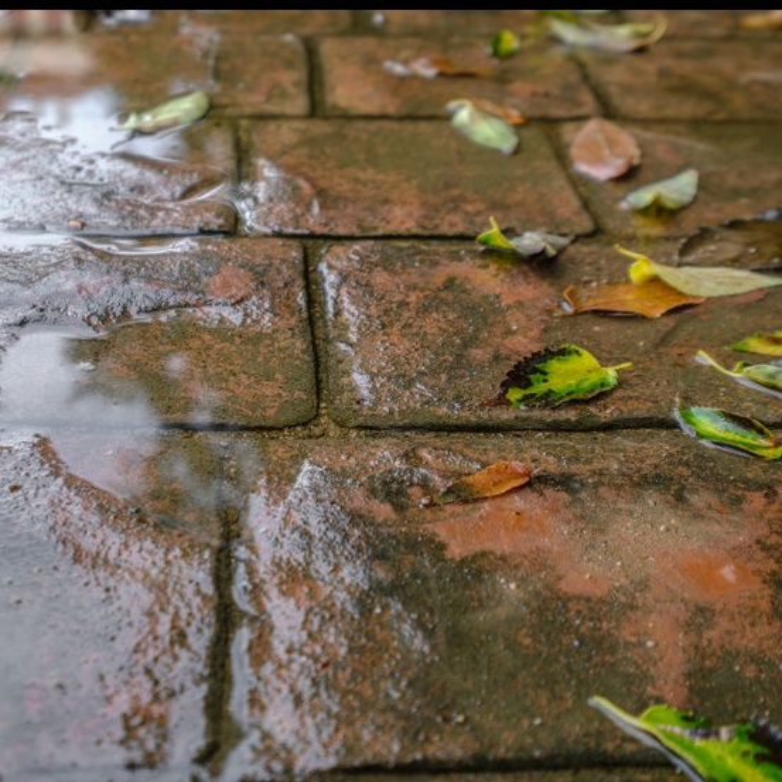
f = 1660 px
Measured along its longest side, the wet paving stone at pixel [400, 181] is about 183 millimeters.
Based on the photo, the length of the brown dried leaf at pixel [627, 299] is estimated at 70 millimeters.
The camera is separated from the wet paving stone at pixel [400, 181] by 923 millimeters.
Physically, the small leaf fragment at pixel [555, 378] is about 70 millimeters in length.
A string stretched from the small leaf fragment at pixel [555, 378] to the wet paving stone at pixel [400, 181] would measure 200 millimeters.
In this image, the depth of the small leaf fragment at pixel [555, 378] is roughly 773 millimeters.
